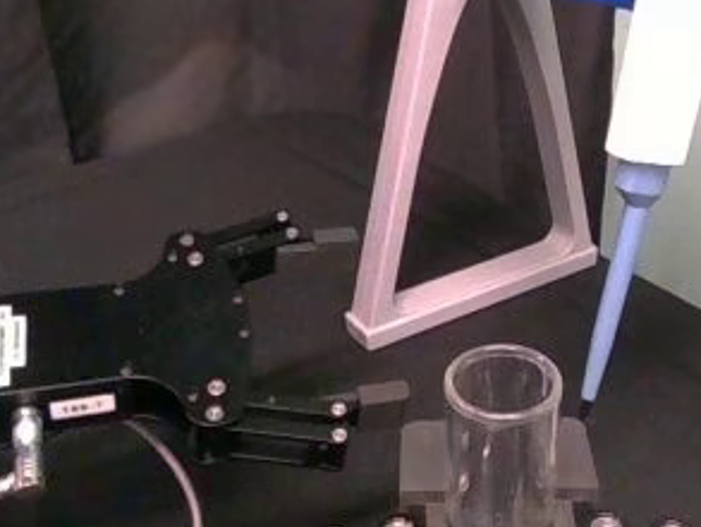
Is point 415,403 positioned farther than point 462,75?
No

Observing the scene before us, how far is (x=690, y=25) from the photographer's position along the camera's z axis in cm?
30.0

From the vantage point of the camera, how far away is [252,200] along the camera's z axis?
0.702 meters

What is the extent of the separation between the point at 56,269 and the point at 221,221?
114 mm

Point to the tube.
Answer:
(501,420)

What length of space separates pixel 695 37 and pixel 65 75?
0.557m

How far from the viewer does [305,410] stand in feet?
1.112

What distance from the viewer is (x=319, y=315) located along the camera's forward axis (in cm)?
55.5

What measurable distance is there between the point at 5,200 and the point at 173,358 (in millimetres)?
443

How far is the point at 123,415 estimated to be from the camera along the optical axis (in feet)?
1.118

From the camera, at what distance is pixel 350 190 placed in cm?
70.4

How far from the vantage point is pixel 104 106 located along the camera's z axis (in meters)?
0.771

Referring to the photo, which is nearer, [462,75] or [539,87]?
[539,87]

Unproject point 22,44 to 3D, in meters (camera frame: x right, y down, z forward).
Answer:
(-0.244, -0.165, 0.708)

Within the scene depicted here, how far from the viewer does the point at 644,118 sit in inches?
12.37

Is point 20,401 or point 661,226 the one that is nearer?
point 20,401

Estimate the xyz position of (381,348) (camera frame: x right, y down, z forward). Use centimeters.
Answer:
(1.8, 4.5, 52.5)

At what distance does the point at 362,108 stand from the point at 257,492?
49.0 centimetres
